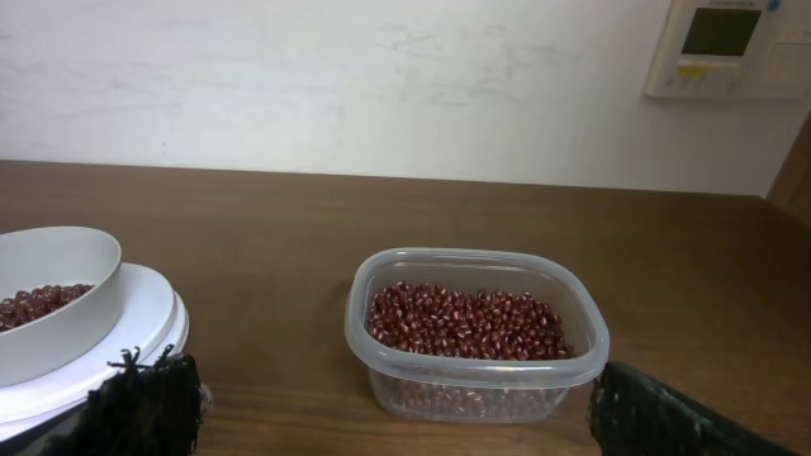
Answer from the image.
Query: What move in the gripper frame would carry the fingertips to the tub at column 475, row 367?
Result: 3.9 centimetres to the right / 8.9 centimetres down / 9.8 centimetres forward.
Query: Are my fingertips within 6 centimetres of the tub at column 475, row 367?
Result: Nope.
